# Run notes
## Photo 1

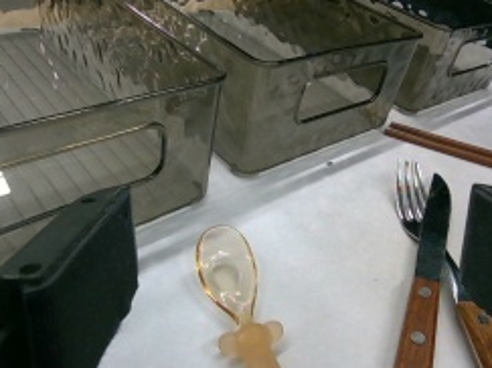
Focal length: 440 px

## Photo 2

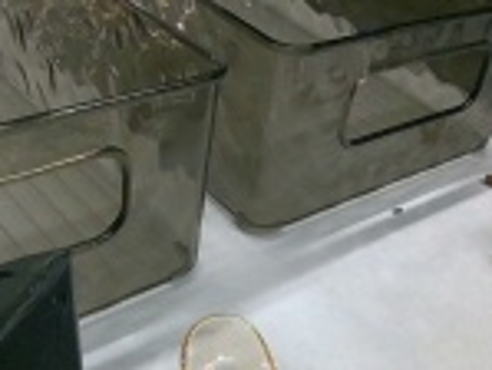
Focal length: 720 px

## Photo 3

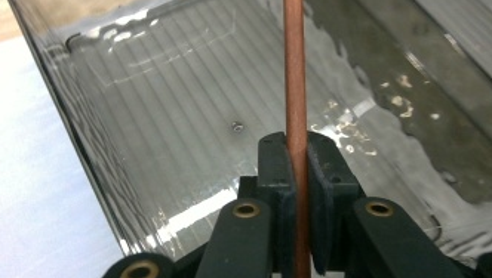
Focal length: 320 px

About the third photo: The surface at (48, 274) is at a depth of 0.179 m.
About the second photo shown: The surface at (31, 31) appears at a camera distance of 0.306 m.
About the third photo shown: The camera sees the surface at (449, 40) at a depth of 0.158 m.
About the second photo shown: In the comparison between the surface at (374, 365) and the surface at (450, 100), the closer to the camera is the surface at (374, 365).
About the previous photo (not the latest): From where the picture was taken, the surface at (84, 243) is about 0.204 m away.
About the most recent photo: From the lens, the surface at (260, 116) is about 0.222 m away.
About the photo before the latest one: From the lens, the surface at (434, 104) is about 0.309 m away.
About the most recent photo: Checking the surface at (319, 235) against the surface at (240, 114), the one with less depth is the surface at (319, 235).
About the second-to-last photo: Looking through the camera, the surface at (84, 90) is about 0.283 m away.
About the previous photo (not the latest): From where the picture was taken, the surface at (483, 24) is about 0.284 m away.
